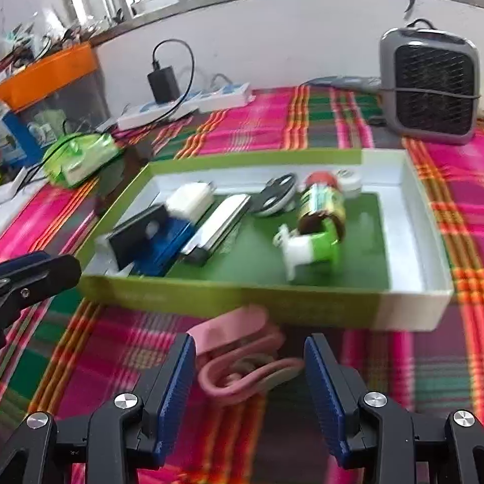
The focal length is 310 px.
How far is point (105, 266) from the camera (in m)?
0.231
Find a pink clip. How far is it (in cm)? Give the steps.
Location: (239, 344)
Edge pixels: (227, 313), (259, 392)
Span in pixels = √((259 - 227)² + (392 - 313)²) = 85 px
Physical span ≈ 4.4 cm
Depth = focal length × physical span / span in pixels = 310 × 4.4 / 85 = 16.0 cm
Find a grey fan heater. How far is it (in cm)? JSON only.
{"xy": [428, 69], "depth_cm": 22.9}
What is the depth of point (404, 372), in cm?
13.8
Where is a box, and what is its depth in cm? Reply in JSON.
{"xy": [412, 292], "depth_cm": 12.9}
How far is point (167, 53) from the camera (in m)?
0.523
